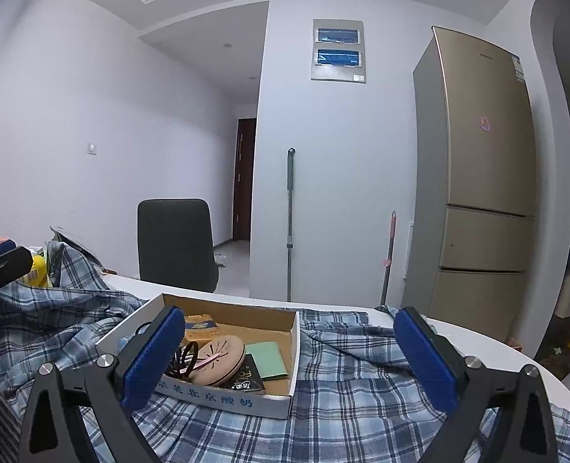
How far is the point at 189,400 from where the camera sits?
0.683ft

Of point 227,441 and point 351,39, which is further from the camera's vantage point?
point 351,39

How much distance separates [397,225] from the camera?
52.45 inches

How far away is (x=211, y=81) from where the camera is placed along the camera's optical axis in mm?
2942

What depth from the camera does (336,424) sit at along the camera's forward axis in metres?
0.198

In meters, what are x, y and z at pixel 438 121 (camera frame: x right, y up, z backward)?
(0.667, 0.484, -0.863)

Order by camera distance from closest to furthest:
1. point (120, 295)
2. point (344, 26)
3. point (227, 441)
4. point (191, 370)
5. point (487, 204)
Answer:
point (227, 441) < point (191, 370) < point (120, 295) < point (487, 204) < point (344, 26)

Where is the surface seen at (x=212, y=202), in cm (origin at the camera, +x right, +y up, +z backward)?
(-109.4, 43.4, -362.6)

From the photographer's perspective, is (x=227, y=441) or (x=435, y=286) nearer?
(x=227, y=441)

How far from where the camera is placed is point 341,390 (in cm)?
25.3

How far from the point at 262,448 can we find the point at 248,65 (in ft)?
10.721

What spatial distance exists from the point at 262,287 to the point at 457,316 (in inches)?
44.40

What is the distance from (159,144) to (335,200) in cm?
196.0

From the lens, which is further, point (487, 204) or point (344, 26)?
point (344, 26)

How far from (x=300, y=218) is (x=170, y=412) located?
4.247 ft

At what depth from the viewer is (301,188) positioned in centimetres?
141.7

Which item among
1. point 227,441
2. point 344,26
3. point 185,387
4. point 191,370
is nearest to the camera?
point 227,441

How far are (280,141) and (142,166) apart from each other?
1.498m

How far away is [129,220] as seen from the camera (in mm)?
1992

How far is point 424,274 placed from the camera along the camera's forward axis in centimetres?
104.0

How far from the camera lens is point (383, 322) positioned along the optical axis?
1.403 ft

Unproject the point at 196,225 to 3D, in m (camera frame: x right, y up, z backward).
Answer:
(-0.410, 0.029, -1.104)

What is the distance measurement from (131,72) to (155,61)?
1.318 ft
